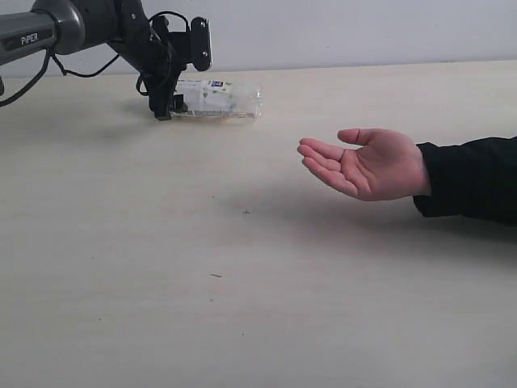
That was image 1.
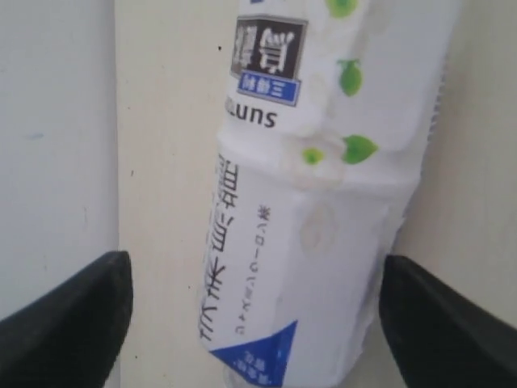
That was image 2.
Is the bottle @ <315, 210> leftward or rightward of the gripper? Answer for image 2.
Right.
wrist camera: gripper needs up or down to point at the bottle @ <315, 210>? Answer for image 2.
Up.
